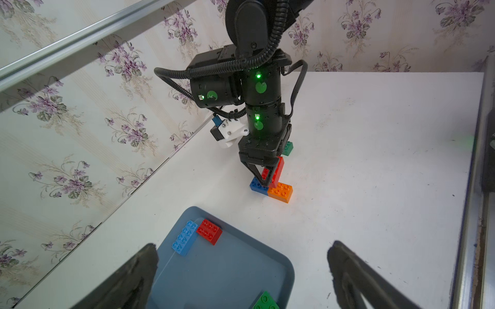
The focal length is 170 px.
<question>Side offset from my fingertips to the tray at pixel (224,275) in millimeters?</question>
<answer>left 39 millimeters</answer>
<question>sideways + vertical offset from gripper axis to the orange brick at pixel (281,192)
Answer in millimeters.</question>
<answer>right 80 millimeters, down 158 millimeters</answer>
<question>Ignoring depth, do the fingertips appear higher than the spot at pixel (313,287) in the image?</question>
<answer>yes</answer>
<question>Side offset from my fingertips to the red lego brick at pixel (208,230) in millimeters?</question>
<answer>left 78 millimeters</answer>
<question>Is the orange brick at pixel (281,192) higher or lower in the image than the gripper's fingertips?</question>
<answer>higher</answer>
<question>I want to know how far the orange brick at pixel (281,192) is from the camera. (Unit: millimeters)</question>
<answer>382 millimeters</answer>
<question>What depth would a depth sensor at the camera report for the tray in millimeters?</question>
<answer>330 millimeters</answer>
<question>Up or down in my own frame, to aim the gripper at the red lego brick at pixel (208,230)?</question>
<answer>down</answer>
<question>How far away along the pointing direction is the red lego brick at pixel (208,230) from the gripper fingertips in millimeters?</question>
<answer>205 millimeters</answer>
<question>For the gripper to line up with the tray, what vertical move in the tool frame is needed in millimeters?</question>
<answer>down 256 millimeters</answer>
